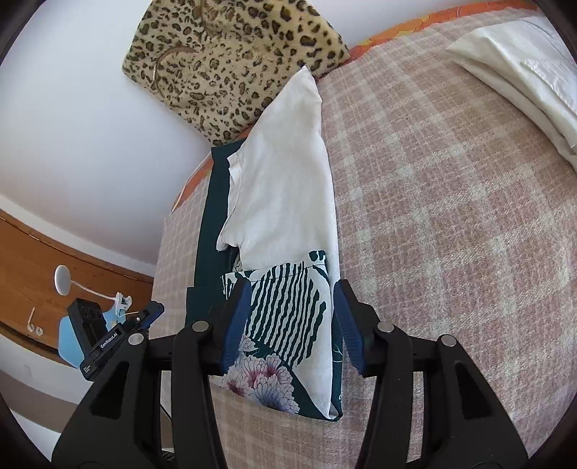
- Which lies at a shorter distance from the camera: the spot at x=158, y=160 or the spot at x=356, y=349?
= spot at x=356, y=349
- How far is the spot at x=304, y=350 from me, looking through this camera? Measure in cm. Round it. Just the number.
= 15
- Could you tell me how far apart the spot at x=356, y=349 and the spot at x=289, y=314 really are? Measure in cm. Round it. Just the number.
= 11
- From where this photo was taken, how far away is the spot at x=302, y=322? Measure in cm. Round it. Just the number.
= 16
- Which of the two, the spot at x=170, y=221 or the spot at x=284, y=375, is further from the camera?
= spot at x=170, y=221
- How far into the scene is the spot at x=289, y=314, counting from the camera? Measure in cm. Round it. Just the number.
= 18
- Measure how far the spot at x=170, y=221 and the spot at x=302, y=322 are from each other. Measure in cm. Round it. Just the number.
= 60
